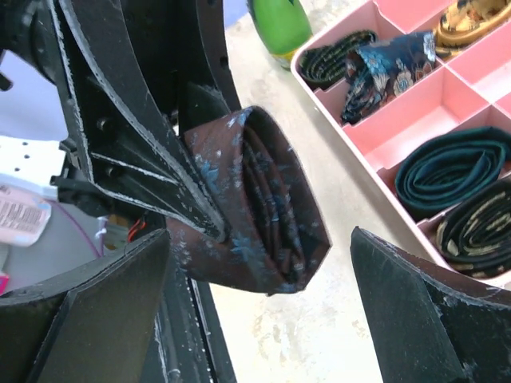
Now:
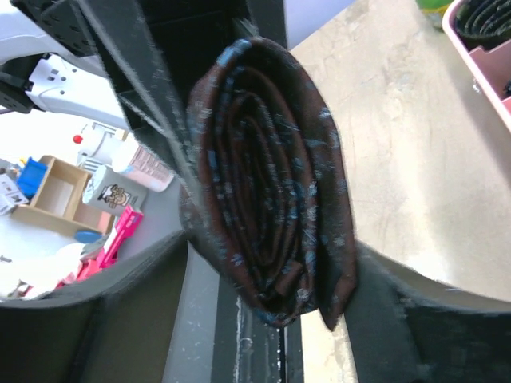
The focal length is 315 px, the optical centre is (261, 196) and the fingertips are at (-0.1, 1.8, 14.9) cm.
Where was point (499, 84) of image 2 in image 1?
[337, 114]
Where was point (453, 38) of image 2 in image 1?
[300, 81]
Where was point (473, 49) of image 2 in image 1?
[315, 89]
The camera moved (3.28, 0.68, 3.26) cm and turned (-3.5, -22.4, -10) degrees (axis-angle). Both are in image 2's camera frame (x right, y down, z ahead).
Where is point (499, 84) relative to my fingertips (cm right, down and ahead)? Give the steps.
In image 1: (337, 114)
Lens distortion: small
Without the rotation = (337, 114) rotated by (3.5, 22.4, 10) degrees = (512, 103)
Shift in y = 103 - 84 = 19 px
Pixels from centre = 103 - 196 = -93 px
Depth = (focal length · move down - pixels from centre · move ahead) / shift = (315 · 0.68 - (-93) · 3.26) / 19 = (214.2 - (-303.18)) / 19 = 517.38 / 19 = 27.2 cm
Right of the camera ≈ 20.8 cm
Down from the camera ≈ -9.9 cm
Offset = (right, down, depth) - fingertips = (20.8, -9.9, 27.2) - (-0.1, 1.8, 14.9) = (20.9, -11.7, 12.3) cm
Between the fingers? no
